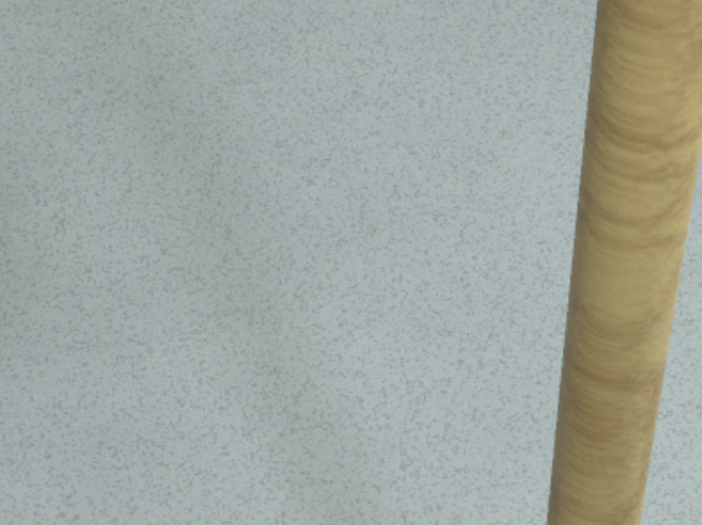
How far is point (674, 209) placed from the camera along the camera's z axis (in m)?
0.363

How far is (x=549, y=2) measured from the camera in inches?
34.09

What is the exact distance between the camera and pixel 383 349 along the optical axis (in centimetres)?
77.2

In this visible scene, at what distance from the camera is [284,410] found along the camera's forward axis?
0.758 metres

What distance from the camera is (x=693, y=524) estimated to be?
728 millimetres

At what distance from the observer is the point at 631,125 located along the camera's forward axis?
1.134 ft
